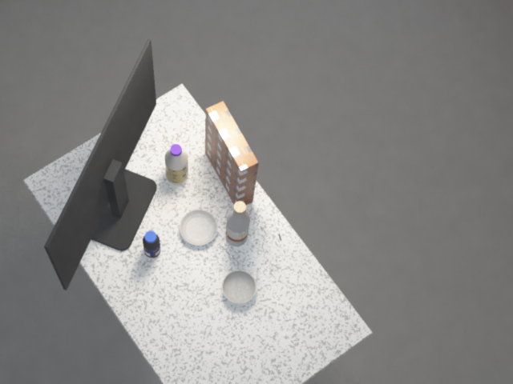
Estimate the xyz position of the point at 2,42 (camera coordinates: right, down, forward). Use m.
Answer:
(-0.928, -0.547, 3.681)

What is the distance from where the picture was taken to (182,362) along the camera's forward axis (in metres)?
2.59

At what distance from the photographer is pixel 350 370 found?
331.9cm

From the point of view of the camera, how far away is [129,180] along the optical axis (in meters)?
2.75

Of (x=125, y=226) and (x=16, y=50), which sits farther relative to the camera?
(x=16, y=50)

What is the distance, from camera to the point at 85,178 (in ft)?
7.53

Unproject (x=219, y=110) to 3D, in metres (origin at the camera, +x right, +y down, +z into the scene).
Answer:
(-0.094, -0.205, 2.539)

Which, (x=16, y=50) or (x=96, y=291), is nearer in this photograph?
(x=96, y=291)

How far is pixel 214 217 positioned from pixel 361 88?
118.9 cm

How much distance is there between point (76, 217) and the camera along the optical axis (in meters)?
2.35

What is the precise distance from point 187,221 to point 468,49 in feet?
5.16

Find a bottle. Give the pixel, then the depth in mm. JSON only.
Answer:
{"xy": [237, 225], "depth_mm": 2564}

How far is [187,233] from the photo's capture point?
8.886 ft

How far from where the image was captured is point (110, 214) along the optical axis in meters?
2.71

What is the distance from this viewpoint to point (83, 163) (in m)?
2.77

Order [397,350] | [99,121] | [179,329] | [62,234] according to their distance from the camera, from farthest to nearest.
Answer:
1. [99,121]
2. [397,350]
3. [179,329]
4. [62,234]

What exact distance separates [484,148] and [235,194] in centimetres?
131.8

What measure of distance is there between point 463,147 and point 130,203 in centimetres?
143.2
